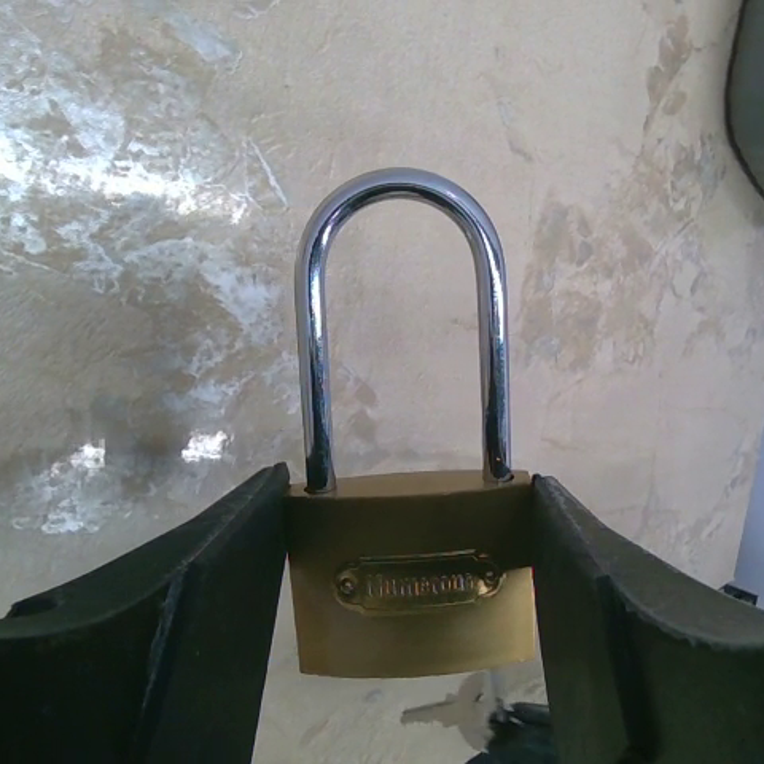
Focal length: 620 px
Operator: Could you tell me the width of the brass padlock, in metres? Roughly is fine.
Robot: 0.05
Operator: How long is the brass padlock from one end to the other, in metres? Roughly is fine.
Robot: 0.11
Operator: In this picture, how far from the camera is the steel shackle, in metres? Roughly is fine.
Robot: 0.13
